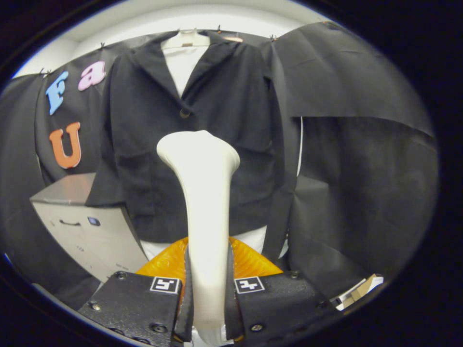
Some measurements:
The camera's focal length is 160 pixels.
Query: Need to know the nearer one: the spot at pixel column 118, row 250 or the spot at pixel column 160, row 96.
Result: the spot at pixel column 160, row 96
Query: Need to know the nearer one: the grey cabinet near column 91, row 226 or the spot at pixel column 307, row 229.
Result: the grey cabinet near column 91, row 226
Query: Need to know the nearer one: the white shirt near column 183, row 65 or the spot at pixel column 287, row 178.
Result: the white shirt near column 183, row 65
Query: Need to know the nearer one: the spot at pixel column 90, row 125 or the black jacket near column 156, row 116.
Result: the black jacket near column 156, row 116
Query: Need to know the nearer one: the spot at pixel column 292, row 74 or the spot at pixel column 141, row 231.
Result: the spot at pixel column 141, row 231
